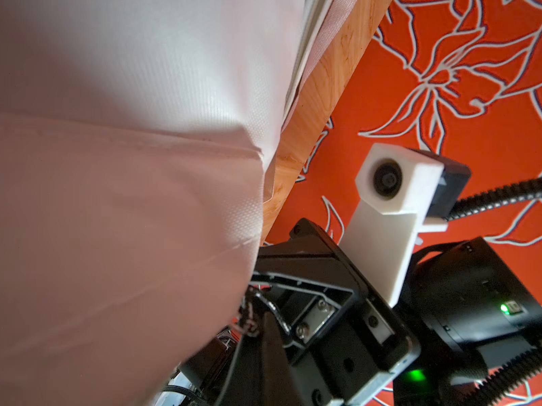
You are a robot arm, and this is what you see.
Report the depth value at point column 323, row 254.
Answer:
0.147 metres.
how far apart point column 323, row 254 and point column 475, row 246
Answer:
0.120 metres.
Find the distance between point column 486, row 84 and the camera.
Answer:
0.466 metres.
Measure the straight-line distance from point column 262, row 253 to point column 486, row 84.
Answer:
0.599 metres.
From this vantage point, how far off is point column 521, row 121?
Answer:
0.457 metres.
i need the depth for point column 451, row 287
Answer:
0.171 metres.
